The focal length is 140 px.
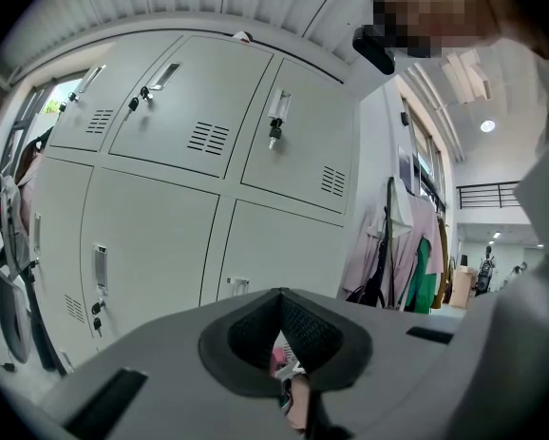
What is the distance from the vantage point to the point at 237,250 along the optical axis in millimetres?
261

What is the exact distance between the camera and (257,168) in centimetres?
27.2

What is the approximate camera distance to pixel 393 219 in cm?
71.6

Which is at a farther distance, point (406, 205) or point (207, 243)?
point (406, 205)

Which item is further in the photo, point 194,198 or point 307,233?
point 307,233

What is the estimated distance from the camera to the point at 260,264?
0.901ft

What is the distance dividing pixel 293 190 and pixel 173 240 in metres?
0.251

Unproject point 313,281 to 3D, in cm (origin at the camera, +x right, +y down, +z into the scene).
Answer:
(9.2, 14.5, 31.3)

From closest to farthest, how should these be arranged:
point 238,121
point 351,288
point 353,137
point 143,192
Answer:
point 143,192 → point 238,121 → point 353,137 → point 351,288

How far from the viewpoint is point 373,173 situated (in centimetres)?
103.1

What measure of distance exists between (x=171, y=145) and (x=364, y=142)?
133.2 cm

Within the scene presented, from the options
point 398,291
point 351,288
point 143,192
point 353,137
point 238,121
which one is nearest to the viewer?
point 143,192

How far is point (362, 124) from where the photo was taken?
99.8 cm

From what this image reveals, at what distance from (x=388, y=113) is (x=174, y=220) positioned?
2179 mm

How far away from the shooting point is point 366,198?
0.993m

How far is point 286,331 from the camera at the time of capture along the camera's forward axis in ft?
0.299

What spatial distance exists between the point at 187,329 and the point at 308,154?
0.347 m

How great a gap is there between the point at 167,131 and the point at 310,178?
0.312 m

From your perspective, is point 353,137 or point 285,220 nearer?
point 285,220

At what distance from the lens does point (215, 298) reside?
0.809 feet

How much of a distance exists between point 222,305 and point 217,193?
0.686 feet

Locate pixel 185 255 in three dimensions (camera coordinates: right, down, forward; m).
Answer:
(-0.160, 0.063, 0.232)

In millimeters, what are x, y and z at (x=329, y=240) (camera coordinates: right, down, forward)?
(129, 50, 325)
